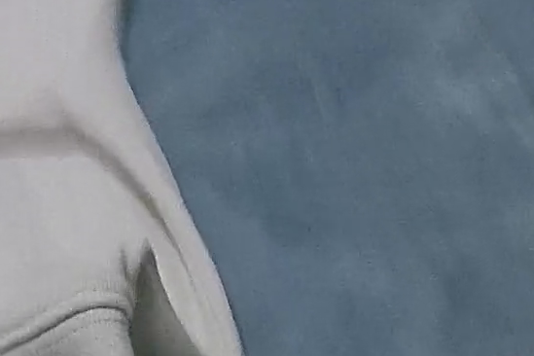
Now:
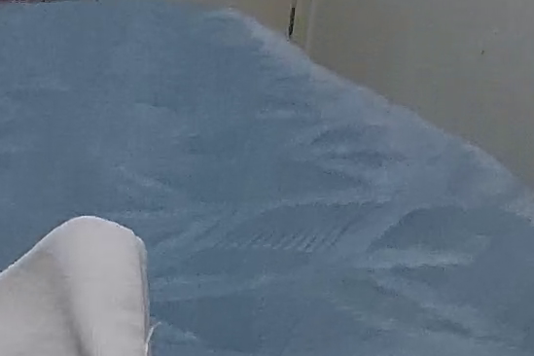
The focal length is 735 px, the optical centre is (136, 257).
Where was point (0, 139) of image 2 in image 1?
out of view
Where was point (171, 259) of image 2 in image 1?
out of view
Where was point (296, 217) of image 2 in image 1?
out of view
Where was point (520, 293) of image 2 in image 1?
out of view
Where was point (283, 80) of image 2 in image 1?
out of view
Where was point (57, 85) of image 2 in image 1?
out of view
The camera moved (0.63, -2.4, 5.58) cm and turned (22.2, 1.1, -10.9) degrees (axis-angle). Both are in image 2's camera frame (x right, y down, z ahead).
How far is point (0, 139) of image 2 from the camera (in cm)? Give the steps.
Same point in image 1: out of view, so can't triangulate
Estimated depth ≈ 67.1 cm
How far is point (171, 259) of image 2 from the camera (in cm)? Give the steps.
Same point in image 1: out of view, so can't triangulate
Estimated depth ≈ 47.6 cm
